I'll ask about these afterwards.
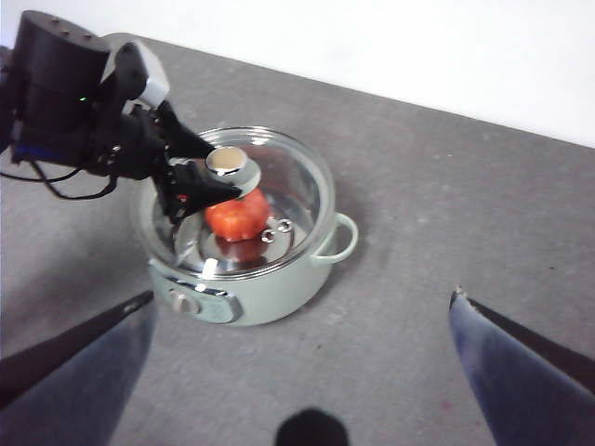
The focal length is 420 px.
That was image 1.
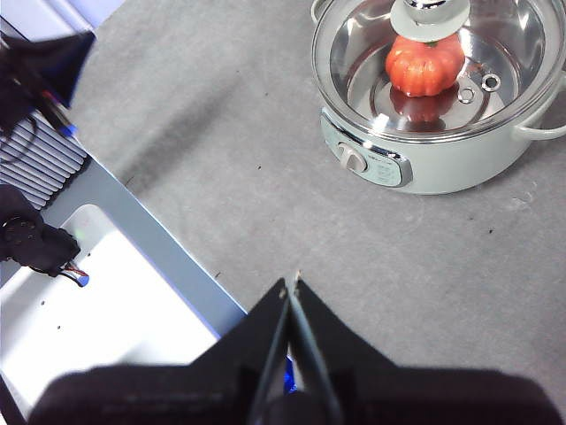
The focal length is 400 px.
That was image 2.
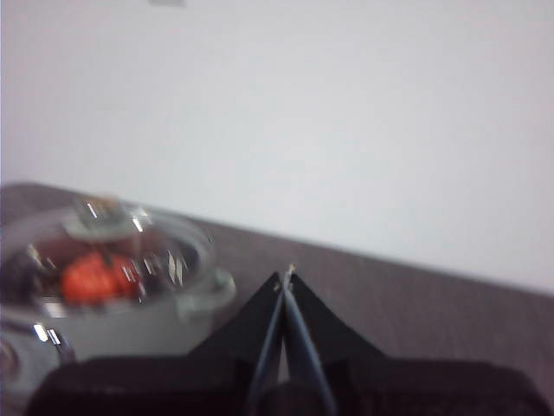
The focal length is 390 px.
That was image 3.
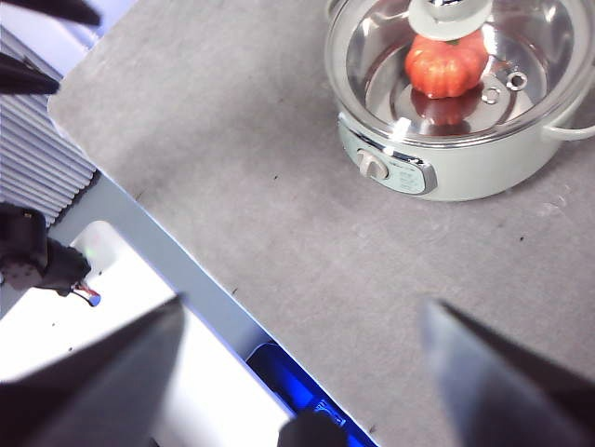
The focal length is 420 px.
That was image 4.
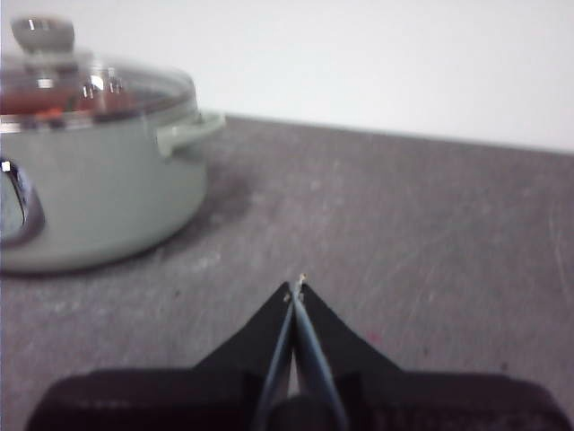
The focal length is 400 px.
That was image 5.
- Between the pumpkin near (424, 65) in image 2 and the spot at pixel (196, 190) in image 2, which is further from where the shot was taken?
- the spot at pixel (196, 190) in image 2
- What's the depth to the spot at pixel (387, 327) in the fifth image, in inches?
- roughly 12.3 inches
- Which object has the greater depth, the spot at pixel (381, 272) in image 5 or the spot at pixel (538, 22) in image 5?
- the spot at pixel (538, 22) in image 5
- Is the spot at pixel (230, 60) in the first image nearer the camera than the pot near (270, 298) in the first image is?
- no
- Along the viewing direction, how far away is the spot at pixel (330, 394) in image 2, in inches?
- roughly 2.9 inches
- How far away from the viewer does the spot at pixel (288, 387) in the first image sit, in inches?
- roughly 19.6 inches
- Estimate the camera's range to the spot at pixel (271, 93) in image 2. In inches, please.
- roughly 23.6 inches
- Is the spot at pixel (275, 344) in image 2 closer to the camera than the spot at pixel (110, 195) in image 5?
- yes
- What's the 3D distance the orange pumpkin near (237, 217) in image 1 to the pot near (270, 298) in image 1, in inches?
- roughly 4.7 inches
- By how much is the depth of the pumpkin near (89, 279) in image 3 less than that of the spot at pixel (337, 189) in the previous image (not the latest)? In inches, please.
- 3.2 inches
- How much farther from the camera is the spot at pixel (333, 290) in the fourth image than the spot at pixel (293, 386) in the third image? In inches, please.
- 14.3 inches
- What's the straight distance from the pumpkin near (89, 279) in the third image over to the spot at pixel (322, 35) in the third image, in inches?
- roughly 21.4 inches
